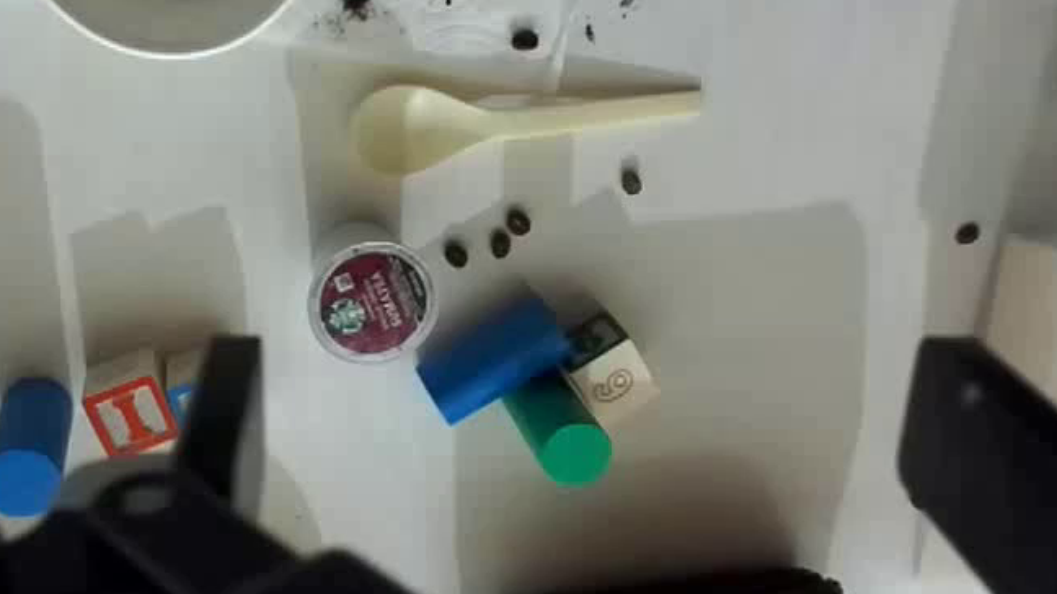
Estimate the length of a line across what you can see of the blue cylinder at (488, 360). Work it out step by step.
Actual size ≈ 6.0 cm
Edges: (429, 395), (556, 321)
Size in the image = sqrt((556 - 429)^2 + (395 - 321)^2) = 147 px
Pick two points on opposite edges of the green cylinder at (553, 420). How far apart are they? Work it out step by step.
Actual size ≈ 4.7 cm
Edges: (528, 382), (592, 479)
Size in the image = sqrt((592 - 528)^2 + (479 - 382)^2) = 116 px
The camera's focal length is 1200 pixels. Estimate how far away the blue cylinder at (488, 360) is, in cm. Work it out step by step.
Distance = focal length * actual size / size in the image = 1200 * 6.0 / 147 = 49.0 cm
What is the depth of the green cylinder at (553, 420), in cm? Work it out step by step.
Distance = focal length * actual size / size in the image = 1200 * 4.7 / 116 = 48.6 cm
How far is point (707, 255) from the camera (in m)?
0.51
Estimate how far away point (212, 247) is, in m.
0.48
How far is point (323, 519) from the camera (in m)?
0.53
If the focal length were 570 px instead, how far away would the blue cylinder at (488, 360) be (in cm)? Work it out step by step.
Distance = focal length * actual size / size in the image = 570 * 6.0 / 147 = 23.3 cm
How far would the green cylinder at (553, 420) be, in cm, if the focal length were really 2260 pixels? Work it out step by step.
Distance = focal length * actual size / size in the image = 2260 * 4.7 / 116 = 91.6 cm
